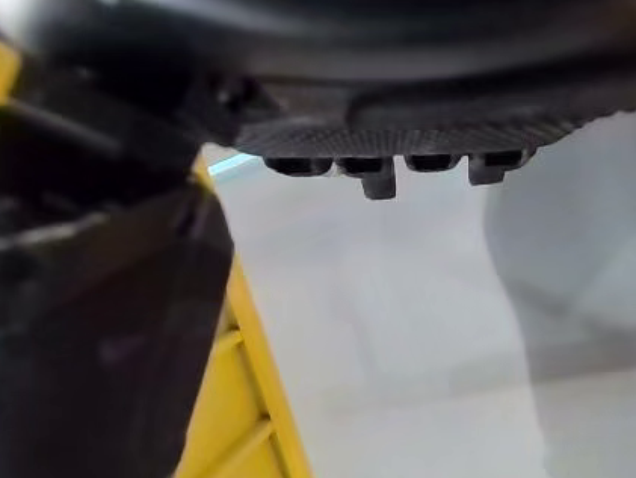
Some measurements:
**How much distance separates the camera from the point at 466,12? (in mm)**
Depth: 79 mm.

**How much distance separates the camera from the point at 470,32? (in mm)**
Depth: 80 mm.

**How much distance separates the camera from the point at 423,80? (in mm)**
Depth: 83 mm.

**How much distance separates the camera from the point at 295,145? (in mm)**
Depth: 84 mm.

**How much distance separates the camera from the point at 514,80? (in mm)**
Depth: 84 mm.

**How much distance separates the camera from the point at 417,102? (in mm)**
Depth: 87 mm.

